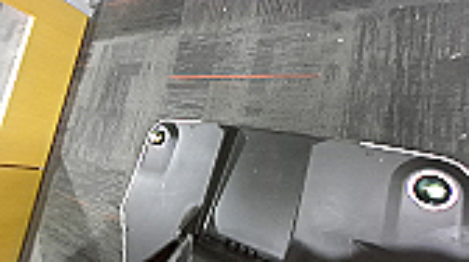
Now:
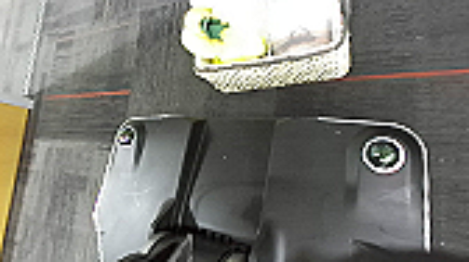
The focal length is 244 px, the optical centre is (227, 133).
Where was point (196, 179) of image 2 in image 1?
[225, 188]
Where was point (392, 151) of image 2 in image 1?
[443, 188]
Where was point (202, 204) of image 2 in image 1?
[229, 215]
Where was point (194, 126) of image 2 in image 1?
[226, 136]
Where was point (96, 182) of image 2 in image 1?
[120, 175]
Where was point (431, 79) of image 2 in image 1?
out of view
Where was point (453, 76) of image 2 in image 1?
out of view
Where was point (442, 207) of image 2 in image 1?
out of view
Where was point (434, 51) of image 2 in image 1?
out of view
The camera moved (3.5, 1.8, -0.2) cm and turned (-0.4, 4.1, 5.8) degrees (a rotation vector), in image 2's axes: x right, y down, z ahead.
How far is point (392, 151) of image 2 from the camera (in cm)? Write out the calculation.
Same point in image 1: (443, 188)
Lens distortion: small
With the camera's turn undone = (443, 188) rotated by (0.4, -4.1, -5.8) degrees = (417, 163)
Disparity in x = 417 - 392 = 25 px
Pixels from centre = 417 - 227 = 190 px
Depth = (focal length × move right - pixels from centre × move ahead) / disparity = (244 × 3.5 - 190 × (-0.2)) / 25 = (854 - (-38)) / 25 = 892 / 25 = 35.7 cm
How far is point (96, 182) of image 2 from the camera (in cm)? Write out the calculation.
Same point in image 1: (120, 175)
Lens distortion: small
With the camera's turn undone = (120, 175) rotated by (0.4, -4.1, -5.8) degrees = (104, 187)
Disparity in x = 104 - 96 = 8 px, too small to triangulate
Estimated depth ≈ 103.7 cm
